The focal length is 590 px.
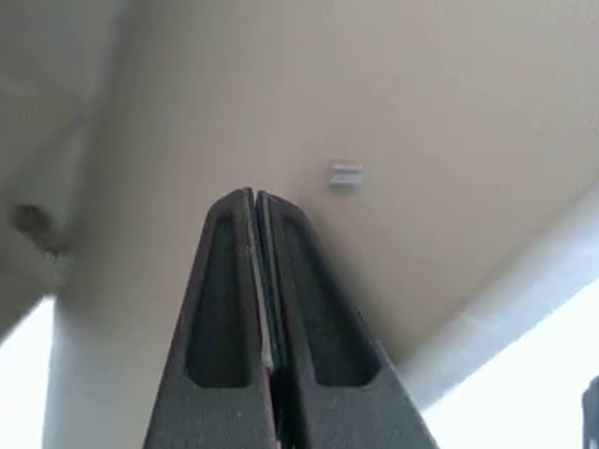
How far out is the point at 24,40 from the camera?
501 millimetres

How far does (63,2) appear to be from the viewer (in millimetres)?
469

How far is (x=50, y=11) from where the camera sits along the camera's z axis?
0.476 meters

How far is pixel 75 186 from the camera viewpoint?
1.878 ft

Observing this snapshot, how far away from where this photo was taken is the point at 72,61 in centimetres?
50.1
